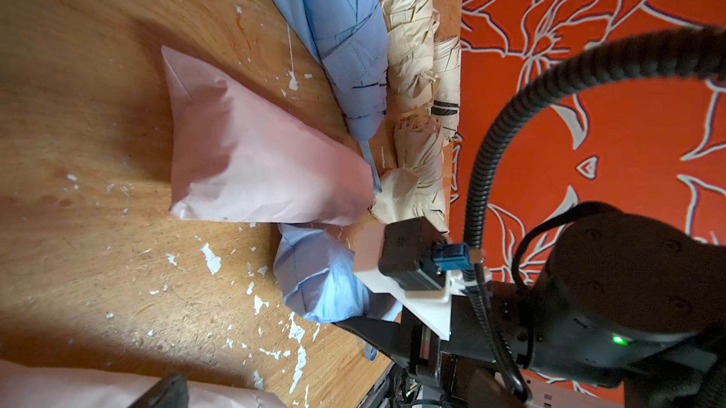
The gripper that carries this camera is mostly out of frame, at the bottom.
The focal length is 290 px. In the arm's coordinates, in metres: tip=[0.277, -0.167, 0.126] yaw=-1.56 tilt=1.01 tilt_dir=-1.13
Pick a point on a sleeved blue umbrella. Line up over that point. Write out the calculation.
Sleeved blue umbrella: pixel (329, 8)
Going straight down, the gripper lands at: (163, 308)
Error right in the picture ≈ 0.109 m
Error up in the picture ≈ 0.182 m
Picture right, in the arm's axes = (cos(yaw), sin(yaw)) = (cos(-1.56), sin(-1.56)) = (0.011, -1.000)
Picture up, in the arm's axes = (-sin(yaw), cos(yaw)) = (1.000, 0.011)
Move = error right × picture right + error up × picture up = 0.109 × (0.011, -1.000) + 0.182 × (1.000, 0.011) = (0.183, -0.107) m
Target = tip + move = (0.277, -0.167) + (0.183, -0.107) = (0.460, -0.274) m
Distance to move = √(0.183² + (-0.107)²) = 0.212 m
Lined up before moving (within 0.02 m)? 0.212 ≥ 0.02, so no
